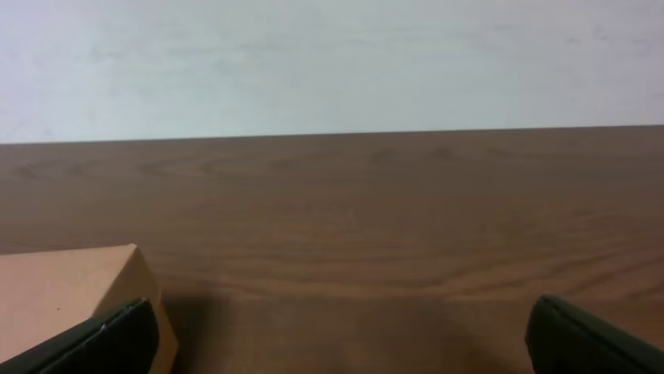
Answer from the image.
(1) Which one is less deep in the scene, the pale wall located at (342,45) or the spot at pixel (48,95)? Reply in plain English.
Solution: In the depth comparison of the pale wall located at (342,45) and the spot at pixel (48,95), the closer one is the pale wall located at (342,45).
(2) Can you measure the pale wall located at (342,45) to the box located at (51,312)? Reply in plain English.
Solution: The actual distance between the pale wall located at (342,45) and the box located at (51,312) is close to 465 mm.
(3) The box located at (51,312) is how far from the camera? Reply in plain English.
Solution: The estimated depth of the box located at (51,312) from the camera is 193 mm.
(4) How far would I have to move to get from the spot at pixel (48,95) to the spot at pixel (100,223) in a straight line? Reply in plain English.
Solution: Going straight from the spot at pixel (48,95) to the spot at pixel (100,223) covers 330 mm.
(5) Tell me: the spot at pixel (100,223) or the spot at pixel (349,78), which is nearer the camera? Reply in plain English.
Solution: Between the spot at pixel (100,223) and the spot at pixel (349,78), the one more in the foreground is the spot at pixel (100,223).
(6) depth check: the spot at pixel (307,45) beyond the spot at pixel (137,331)? Write 1 for yes and 0 for no.
Solution: 1
(7) Checking: how far is the spot at pixel (653,119) from my camera right now? Reply in plain English.
Solution: From where the picture was taken, the spot at pixel (653,119) is about 572 mm away.
